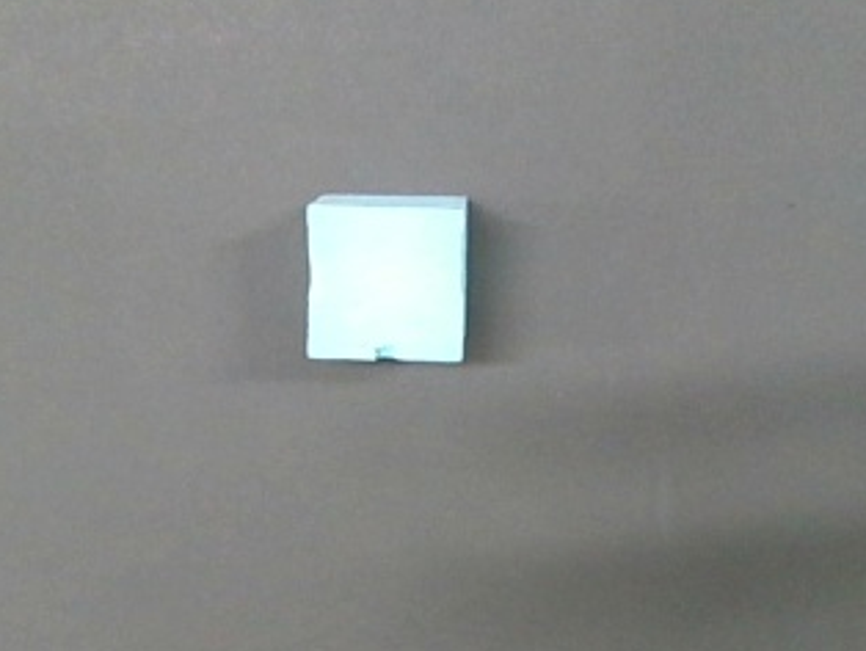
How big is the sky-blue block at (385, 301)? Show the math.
Actual size ≈ 6.2 cm
Edge pixels: (384, 358), (388, 198)
Size in pixels = sqrt((388 - 384)^2 + (358 - 198)^2) = 160 px
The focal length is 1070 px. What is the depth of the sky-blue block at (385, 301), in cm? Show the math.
Depth = focal length * actual size / size in pixels = 1070 * 6.2 / 160 = 41.5 cm
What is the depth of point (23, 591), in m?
0.518
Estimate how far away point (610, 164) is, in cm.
45.2
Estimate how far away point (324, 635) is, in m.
0.521
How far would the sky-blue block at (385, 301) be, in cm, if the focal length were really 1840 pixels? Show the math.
Depth = focal length * actual size / size in pixels = 1840 * 6.2 / 160 = 71.3 cm
